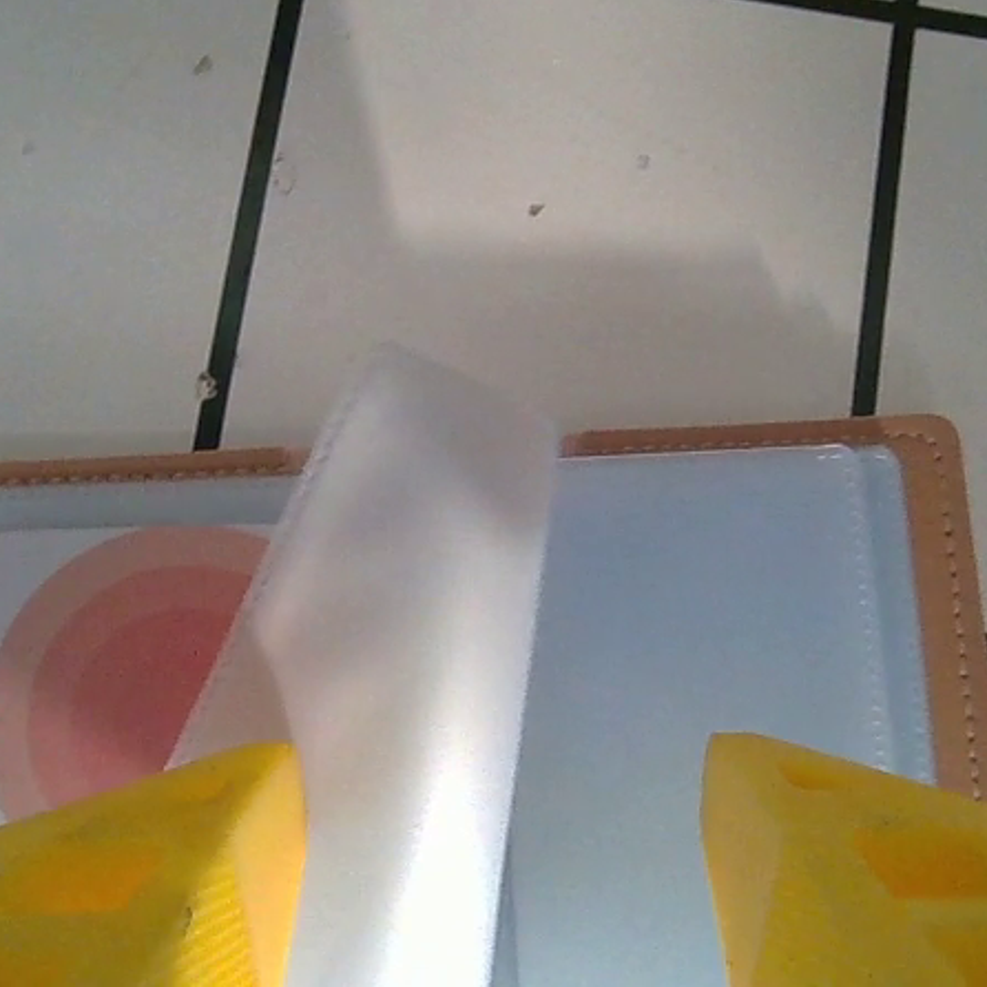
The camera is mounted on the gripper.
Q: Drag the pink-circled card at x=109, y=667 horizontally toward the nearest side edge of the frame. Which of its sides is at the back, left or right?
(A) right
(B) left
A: (A) right
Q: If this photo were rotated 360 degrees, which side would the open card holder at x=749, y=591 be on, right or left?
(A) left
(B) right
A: (B) right
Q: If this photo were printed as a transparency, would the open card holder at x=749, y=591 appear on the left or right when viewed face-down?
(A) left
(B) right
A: (A) left
